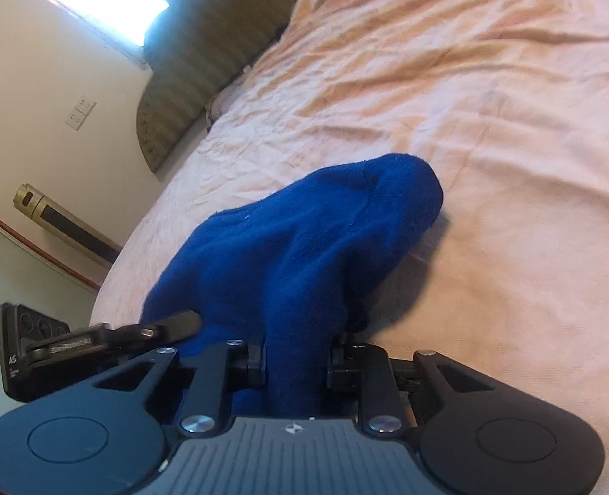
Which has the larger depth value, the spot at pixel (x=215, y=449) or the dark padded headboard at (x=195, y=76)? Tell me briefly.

I'd go with the dark padded headboard at (x=195, y=76).

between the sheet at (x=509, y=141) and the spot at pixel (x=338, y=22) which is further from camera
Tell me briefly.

The spot at pixel (x=338, y=22) is deeper.

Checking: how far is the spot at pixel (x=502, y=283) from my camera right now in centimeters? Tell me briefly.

About 11.0 cm from the camera.

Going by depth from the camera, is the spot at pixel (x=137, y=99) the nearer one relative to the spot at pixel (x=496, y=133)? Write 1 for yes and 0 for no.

0

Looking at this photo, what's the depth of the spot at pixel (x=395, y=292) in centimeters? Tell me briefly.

I'd estimate 14.6 cm.

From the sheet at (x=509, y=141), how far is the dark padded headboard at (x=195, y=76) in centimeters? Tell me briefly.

About 159.2 cm.

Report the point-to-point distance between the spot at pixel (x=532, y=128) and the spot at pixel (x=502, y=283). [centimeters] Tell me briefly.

About 9.1 cm apart.

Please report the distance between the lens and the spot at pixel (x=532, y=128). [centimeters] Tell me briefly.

Maybe 13.0 cm.

